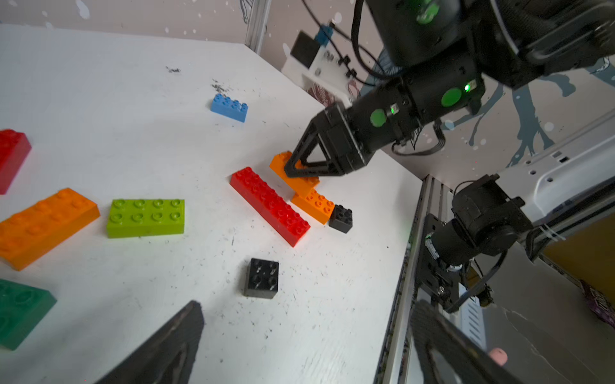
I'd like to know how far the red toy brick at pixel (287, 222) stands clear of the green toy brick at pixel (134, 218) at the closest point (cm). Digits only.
8
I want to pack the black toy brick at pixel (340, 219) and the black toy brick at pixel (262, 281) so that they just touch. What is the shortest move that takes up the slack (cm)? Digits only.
12
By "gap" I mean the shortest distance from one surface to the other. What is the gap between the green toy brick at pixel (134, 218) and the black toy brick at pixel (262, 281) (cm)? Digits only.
8
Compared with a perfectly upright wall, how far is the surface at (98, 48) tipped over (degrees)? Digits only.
90
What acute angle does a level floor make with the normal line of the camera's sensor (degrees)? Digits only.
40
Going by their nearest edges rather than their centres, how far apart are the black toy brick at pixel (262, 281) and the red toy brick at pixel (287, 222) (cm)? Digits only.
5
